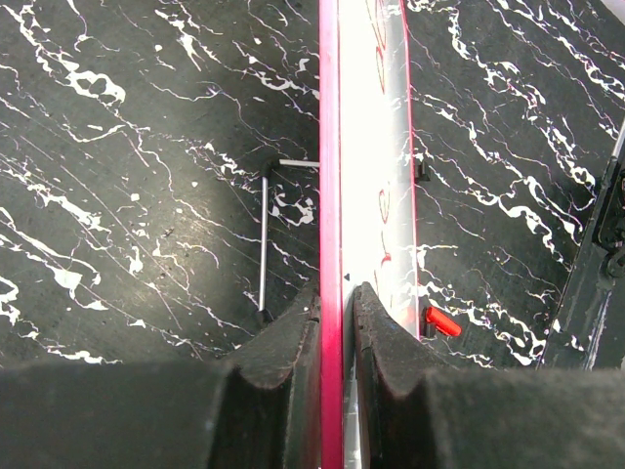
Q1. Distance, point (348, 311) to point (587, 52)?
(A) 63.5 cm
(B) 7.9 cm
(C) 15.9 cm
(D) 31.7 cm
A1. A

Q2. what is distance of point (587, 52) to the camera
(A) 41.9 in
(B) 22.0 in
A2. B

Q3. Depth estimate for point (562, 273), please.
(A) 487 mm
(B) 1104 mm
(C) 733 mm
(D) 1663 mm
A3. A

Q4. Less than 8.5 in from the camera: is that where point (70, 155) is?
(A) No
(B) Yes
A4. A

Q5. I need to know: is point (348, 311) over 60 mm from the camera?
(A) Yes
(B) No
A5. A

